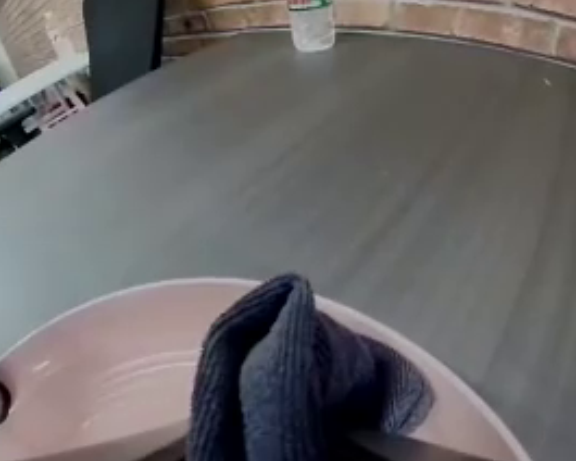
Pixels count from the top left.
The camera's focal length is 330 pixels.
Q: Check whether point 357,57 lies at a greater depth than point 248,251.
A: yes
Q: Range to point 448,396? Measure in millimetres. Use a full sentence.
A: By my estimate, point 448,396 is 105 millimetres from the camera.
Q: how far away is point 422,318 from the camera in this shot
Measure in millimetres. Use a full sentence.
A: The depth at point 422,318 is 147 millimetres.
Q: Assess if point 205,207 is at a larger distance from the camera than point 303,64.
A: no
